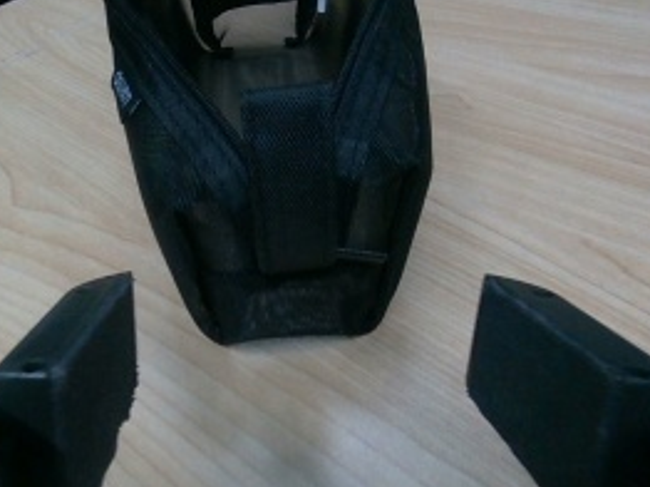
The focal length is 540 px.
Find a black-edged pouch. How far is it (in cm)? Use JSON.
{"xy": [279, 132], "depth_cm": 11.5}
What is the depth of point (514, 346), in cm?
8.7
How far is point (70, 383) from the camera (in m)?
0.069
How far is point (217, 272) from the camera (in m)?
0.143
